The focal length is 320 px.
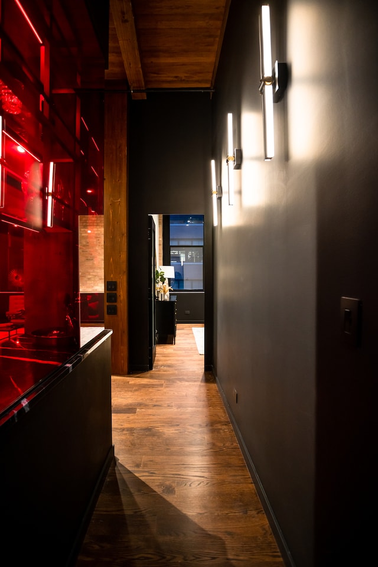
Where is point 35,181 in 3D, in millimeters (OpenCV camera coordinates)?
(-715, -475, 1479)

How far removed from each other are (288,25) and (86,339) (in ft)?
6.48

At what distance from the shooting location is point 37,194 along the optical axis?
1.49 metres

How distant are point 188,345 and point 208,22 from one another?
16.1 feet

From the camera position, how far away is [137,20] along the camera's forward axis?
3.29 metres

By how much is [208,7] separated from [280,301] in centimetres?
323

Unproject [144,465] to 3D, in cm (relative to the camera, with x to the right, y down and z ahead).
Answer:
(-32, 131, 228)

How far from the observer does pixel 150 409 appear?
10.6ft

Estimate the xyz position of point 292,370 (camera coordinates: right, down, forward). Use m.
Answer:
(0.47, 0.39, 1.43)

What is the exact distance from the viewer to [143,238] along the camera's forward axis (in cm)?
460

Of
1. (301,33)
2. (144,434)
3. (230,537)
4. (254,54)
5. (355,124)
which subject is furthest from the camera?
(144,434)

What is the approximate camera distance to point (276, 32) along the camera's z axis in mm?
1599

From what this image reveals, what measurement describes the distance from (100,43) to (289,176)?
1617mm

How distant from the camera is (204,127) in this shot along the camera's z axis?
456cm

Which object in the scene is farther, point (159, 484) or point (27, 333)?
point (159, 484)

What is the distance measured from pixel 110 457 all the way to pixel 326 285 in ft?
6.64

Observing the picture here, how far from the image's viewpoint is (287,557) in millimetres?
1456

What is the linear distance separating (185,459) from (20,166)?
2.18 meters

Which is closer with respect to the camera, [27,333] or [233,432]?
[27,333]

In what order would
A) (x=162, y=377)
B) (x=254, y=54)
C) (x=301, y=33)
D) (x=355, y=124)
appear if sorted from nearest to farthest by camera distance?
(x=355, y=124) < (x=301, y=33) < (x=254, y=54) < (x=162, y=377)

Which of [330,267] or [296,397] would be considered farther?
[296,397]

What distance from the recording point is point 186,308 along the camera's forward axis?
9.16 m

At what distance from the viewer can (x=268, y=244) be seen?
1.79 meters
